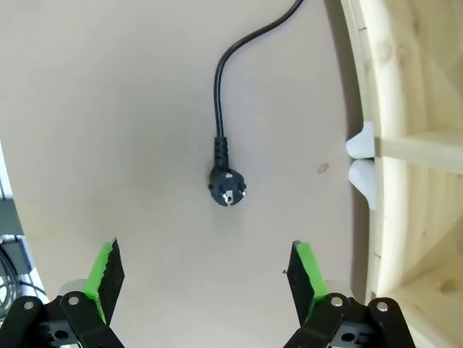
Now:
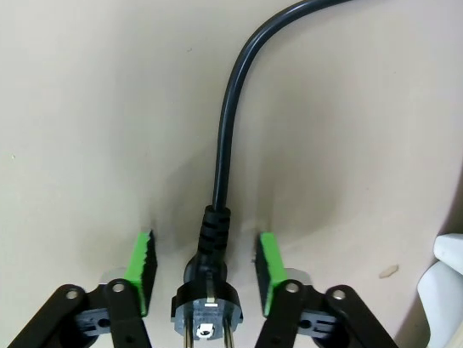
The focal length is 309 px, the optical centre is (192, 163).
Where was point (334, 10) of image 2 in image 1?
[253, 41]
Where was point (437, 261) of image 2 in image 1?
[354, 160]
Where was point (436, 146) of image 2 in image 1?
[322, 92]
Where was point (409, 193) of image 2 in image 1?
[315, 118]
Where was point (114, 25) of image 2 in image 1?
[162, 61]
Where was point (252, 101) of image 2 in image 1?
[226, 86]
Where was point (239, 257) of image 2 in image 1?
[236, 165]
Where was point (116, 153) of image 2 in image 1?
[169, 118]
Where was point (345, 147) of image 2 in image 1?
[272, 100]
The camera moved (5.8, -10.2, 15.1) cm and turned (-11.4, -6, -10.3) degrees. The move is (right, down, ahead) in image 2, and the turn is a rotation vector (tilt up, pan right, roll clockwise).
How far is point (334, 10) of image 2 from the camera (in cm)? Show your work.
Match in image 1: (253, 41)
Lens distortion: too large to triangulate
Depth by eye: about 11.8 cm
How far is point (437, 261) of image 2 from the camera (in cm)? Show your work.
Match in image 1: (354, 160)
Lens distortion: too large to triangulate
Depth by eye: about 16.7 cm
